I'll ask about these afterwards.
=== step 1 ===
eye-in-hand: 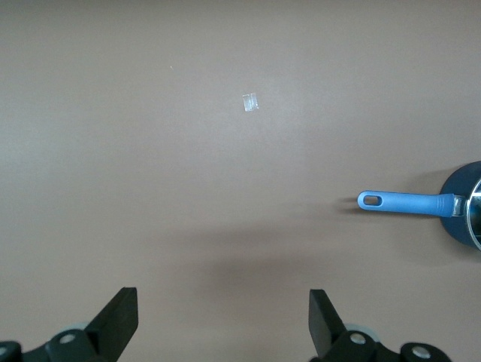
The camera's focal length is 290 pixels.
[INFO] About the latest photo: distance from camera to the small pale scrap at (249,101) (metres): 0.528
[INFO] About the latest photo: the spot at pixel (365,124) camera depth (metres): 0.522
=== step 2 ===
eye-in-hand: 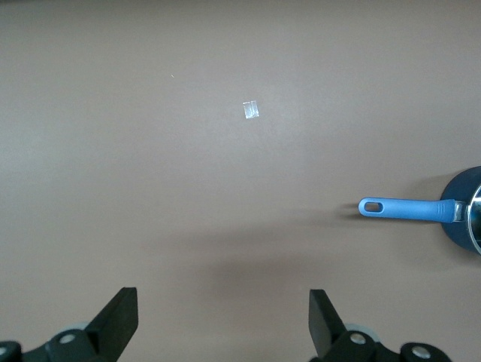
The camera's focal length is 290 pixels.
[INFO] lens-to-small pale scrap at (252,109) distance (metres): 0.534
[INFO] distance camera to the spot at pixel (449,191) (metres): 0.513
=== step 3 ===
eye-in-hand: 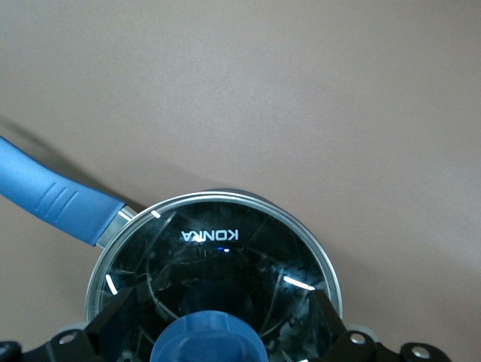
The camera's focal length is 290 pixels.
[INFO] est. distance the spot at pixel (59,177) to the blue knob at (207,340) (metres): 0.155
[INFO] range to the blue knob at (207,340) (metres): 0.148
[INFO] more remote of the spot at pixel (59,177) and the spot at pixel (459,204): spot at pixel (459,204)
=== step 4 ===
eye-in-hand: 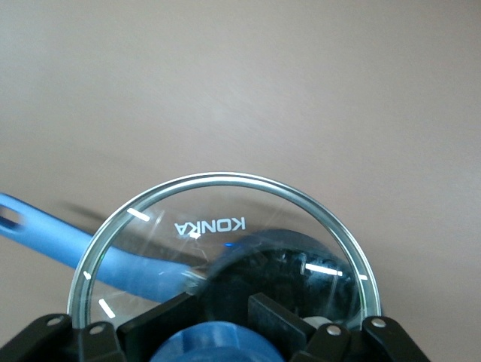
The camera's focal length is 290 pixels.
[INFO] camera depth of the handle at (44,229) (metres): 0.238
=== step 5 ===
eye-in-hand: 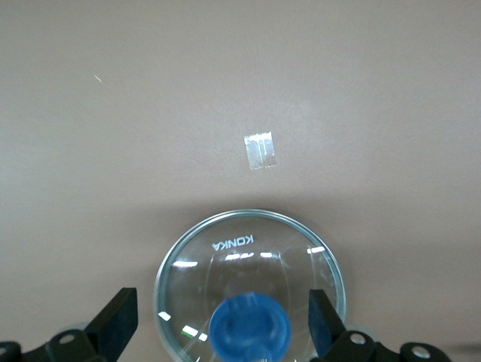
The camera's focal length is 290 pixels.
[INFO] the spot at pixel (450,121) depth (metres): 0.252
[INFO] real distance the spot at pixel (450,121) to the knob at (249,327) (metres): 0.246
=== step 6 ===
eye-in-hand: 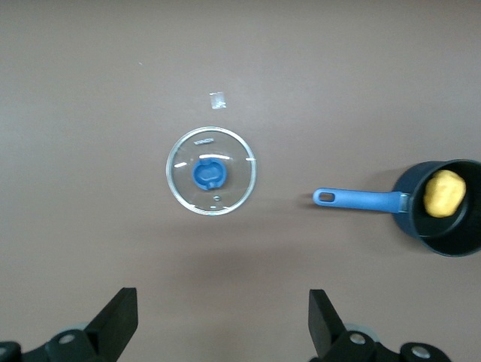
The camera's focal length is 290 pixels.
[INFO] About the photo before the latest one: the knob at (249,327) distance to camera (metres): 0.239
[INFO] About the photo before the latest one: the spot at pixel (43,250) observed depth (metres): 0.274
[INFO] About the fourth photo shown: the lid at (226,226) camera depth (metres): 0.166
